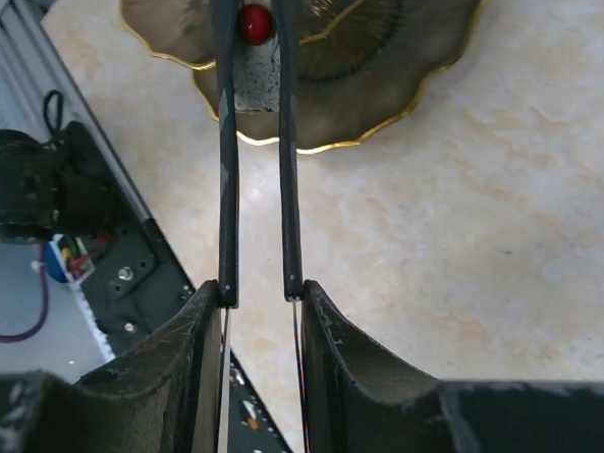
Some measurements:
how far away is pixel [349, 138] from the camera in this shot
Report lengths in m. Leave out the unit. 0.321
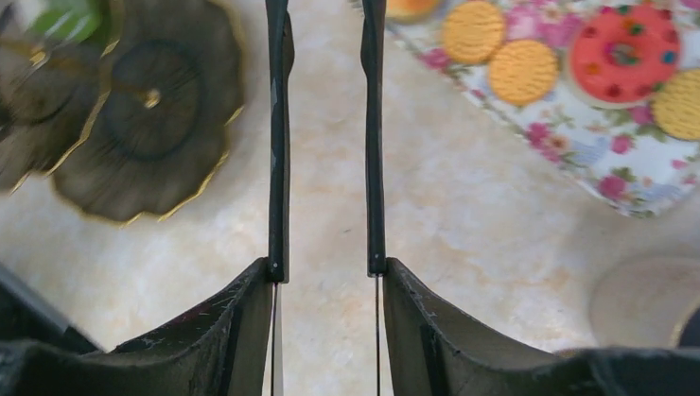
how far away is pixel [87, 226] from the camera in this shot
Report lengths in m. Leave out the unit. 0.419
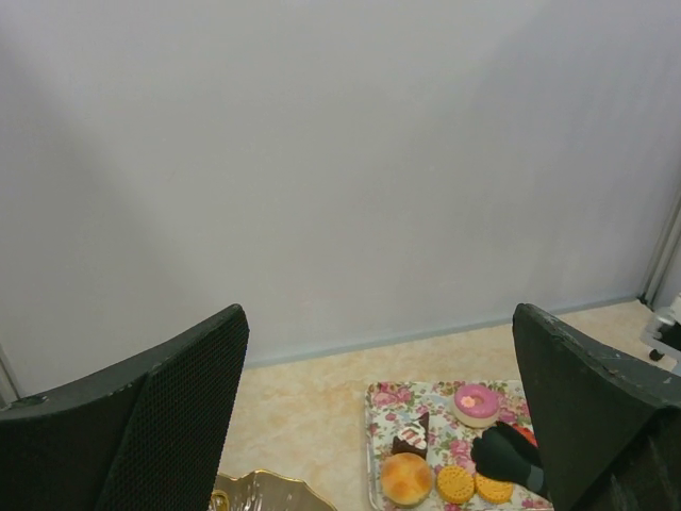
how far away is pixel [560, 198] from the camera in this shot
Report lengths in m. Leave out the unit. 0.797
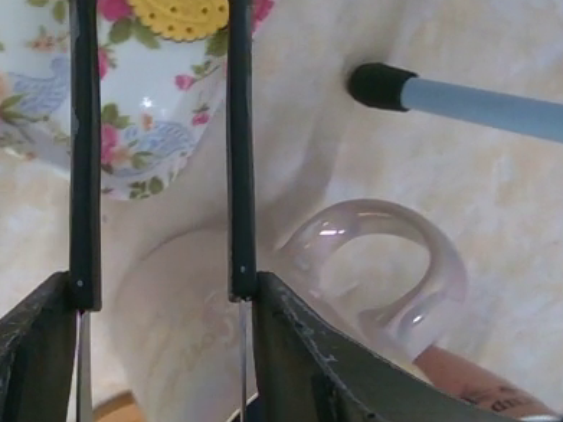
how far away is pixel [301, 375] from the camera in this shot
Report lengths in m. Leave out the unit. 0.092
